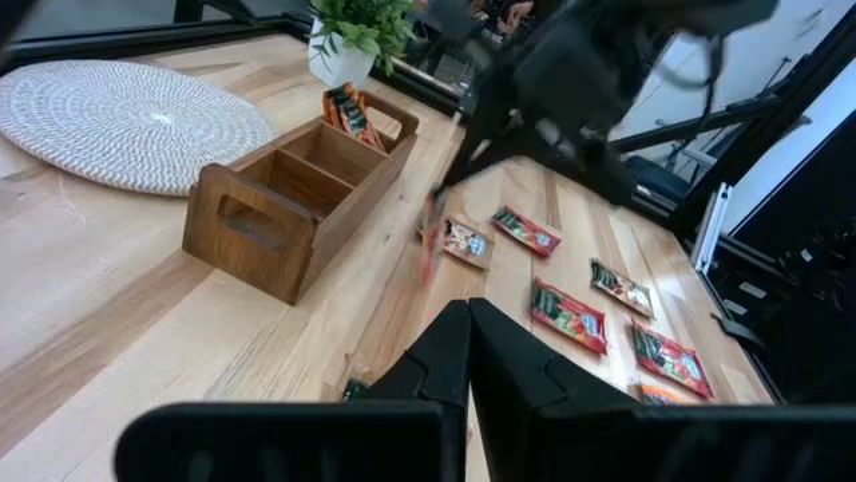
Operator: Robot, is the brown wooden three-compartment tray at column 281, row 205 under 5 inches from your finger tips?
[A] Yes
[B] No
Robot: [B] No
